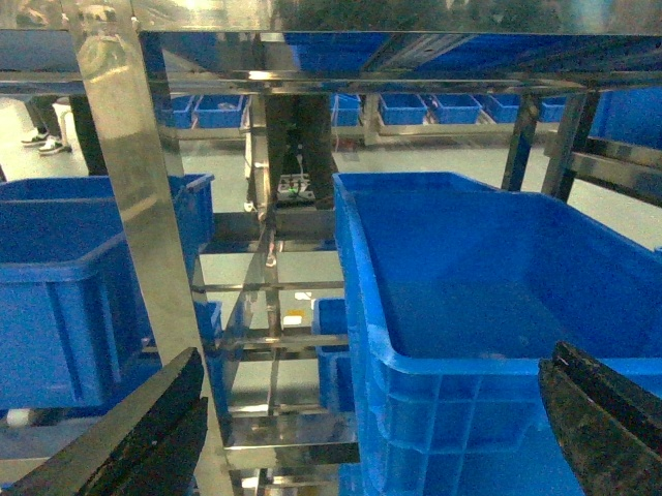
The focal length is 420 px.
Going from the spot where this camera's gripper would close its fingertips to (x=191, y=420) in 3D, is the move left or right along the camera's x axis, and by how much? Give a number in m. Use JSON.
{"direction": "left", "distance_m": 0.042}

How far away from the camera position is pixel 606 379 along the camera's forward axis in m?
0.085

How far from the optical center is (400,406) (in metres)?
0.274

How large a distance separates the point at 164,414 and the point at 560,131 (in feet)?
3.651

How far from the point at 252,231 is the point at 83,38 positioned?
846mm

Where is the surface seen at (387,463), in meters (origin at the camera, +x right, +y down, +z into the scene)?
(0.034, 0.150, 0.305)

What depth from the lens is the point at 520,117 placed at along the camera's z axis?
999 millimetres

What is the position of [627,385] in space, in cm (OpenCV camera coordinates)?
(5.6, 2.5, 8.2)

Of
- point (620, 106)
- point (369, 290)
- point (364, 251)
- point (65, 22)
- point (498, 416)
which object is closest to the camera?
point (65, 22)

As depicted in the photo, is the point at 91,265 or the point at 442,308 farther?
the point at 442,308

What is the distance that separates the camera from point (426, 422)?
10.96 inches

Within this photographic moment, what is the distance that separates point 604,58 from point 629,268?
233 millimetres

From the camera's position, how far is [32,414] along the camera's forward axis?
0.458 meters

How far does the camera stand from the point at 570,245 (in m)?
0.595

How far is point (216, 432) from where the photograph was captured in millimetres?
406

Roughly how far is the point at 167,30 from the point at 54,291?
0.298m

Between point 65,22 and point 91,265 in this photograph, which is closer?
point 65,22

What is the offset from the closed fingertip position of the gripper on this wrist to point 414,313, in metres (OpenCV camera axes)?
(0.102, 0.062, 0.540)

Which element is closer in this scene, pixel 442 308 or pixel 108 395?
pixel 108 395

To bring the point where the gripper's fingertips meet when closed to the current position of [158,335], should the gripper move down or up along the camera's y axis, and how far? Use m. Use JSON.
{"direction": "down", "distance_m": 0.039}

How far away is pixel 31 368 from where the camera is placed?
1.412ft

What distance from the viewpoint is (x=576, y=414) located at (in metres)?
0.086

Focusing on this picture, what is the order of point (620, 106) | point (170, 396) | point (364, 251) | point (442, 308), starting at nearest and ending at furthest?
1. point (170, 396)
2. point (364, 251)
3. point (442, 308)
4. point (620, 106)

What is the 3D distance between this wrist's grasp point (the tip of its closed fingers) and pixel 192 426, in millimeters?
46

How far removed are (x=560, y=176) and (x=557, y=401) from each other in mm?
1086

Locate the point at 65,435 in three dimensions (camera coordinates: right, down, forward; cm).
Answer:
(-28.3, 18.2, 42.7)

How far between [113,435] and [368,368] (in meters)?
0.245
